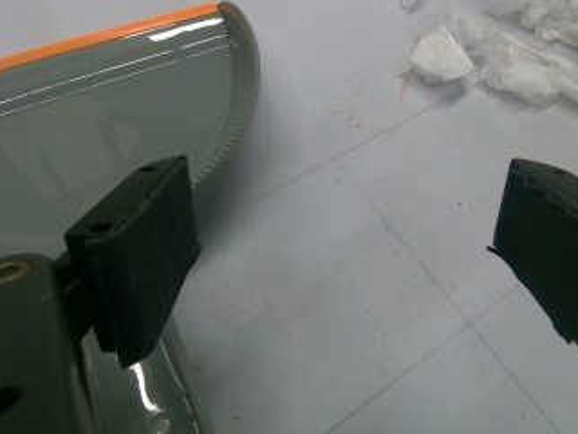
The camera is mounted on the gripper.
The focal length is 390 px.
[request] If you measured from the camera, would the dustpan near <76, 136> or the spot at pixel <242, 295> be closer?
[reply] the spot at pixel <242, 295>
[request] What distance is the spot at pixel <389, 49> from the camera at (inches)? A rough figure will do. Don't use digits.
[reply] nine inches
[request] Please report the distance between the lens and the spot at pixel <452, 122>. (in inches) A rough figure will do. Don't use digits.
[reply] eight inches
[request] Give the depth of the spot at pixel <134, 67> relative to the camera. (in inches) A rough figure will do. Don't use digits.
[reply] eight inches
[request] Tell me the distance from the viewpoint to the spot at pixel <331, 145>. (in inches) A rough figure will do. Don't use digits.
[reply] seven inches
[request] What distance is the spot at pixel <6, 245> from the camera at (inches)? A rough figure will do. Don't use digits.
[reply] seven inches
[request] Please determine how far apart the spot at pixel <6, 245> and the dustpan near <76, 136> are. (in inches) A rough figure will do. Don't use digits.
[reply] two inches
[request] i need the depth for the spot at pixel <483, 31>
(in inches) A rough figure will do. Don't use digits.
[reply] eight inches
